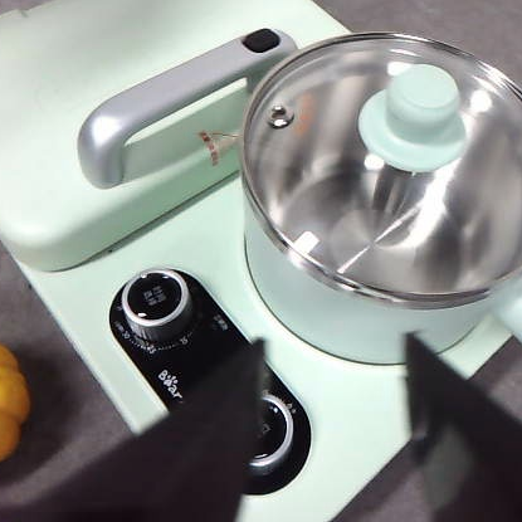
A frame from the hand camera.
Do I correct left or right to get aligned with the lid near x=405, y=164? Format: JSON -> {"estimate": "right"}
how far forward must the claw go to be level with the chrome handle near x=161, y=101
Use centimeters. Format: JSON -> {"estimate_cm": 19.3}
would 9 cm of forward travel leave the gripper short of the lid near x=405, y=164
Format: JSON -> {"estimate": true}
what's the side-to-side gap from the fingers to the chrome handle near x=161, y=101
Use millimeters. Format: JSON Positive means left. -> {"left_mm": 90}
